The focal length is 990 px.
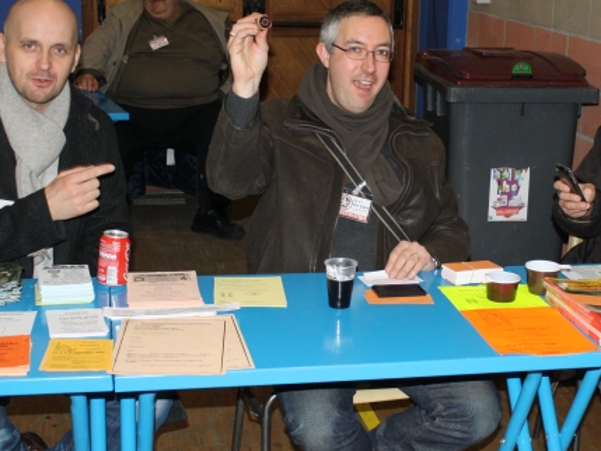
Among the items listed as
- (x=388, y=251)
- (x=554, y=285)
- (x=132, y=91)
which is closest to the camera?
(x=554, y=285)

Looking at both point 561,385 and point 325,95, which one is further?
point 561,385

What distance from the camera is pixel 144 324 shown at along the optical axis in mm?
2054

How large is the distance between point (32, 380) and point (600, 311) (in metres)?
1.15

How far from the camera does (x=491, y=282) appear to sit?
2.23 metres

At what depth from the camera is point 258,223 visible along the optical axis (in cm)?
266

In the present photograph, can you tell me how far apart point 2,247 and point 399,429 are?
3.50ft

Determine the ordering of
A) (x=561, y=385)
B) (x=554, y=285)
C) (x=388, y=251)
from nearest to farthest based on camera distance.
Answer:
(x=554, y=285)
(x=388, y=251)
(x=561, y=385)

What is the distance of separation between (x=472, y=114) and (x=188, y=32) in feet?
6.69

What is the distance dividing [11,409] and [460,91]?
6.61ft

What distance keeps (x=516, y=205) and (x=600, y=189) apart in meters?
1.24

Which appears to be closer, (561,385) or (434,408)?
(434,408)

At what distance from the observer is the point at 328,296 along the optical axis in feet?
7.29

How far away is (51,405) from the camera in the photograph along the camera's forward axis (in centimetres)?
337

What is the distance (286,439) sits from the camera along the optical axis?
3161mm

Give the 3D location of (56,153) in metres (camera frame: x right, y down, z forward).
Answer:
(-0.61, -0.18, 2.52)

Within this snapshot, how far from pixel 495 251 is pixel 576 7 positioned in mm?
1129

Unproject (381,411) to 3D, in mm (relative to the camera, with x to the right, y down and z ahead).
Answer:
(278, 633, 3366)

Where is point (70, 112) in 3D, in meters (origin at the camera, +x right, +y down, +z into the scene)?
(-0.59, -0.29, 2.58)

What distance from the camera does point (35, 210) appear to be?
2.27 metres

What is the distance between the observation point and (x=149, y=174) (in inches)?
236

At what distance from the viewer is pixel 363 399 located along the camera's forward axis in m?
2.40
